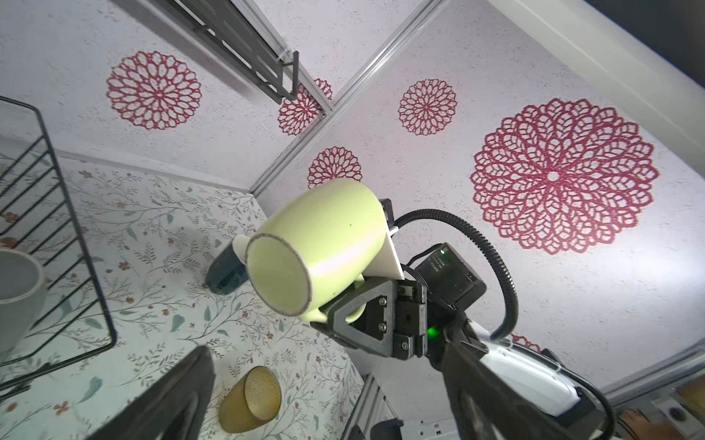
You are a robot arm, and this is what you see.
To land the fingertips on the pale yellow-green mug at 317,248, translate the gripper 1 centimeter to the left, 0 centimeters up and 7 centimeters forward.
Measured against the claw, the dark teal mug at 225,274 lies left.
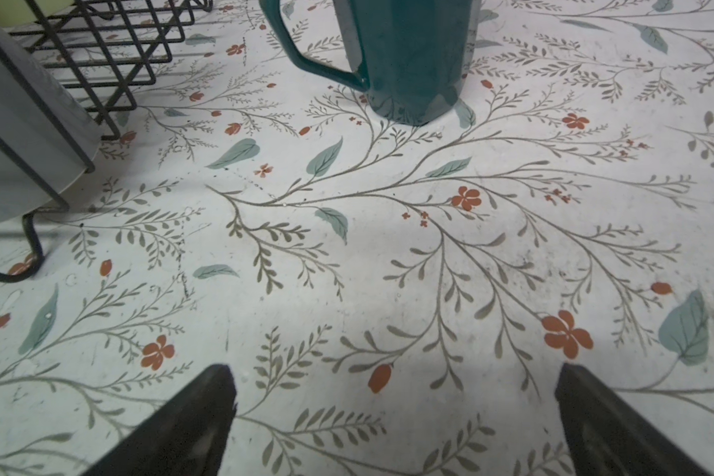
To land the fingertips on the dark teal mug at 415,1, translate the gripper 1 centimeter to the right, 9 centimeters up and 11 centimeters forward.
